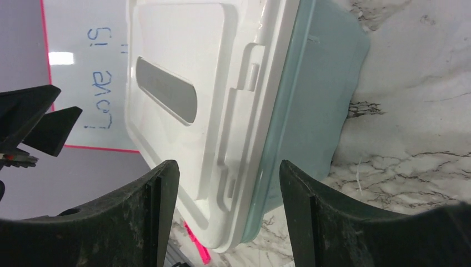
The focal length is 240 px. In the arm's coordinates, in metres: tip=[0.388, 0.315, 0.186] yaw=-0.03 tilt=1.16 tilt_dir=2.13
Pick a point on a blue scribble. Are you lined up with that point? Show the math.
Blue scribble: at (100, 84)
Spot straight below the gripper: (248, 163)
Gap right in the image ~ -0.426 m
Gap up in the image ~ 0.120 m
Image right, in the arm's axes = (cos(yaw), sin(yaw)) = (cos(-0.03), sin(-0.03)) = (1.000, -0.030)
Image up, in the arm's axes = (-sin(yaw), cos(yaw)) = (0.030, 1.000)
Move = gap right * image right + gap up * image up = -0.426 * (1.000, -0.030) + 0.120 * (0.030, 1.000) = (-0.422, 0.133) m
Target = tip + move = (0.388, 0.315) + (-0.422, 0.133) = (-0.034, 0.448) m
Length of the move = sqrt((-0.422)**2 + 0.133**2) = 0.442 m
Lined up (within 0.02 m)? 0.442 >= 0.02, so no
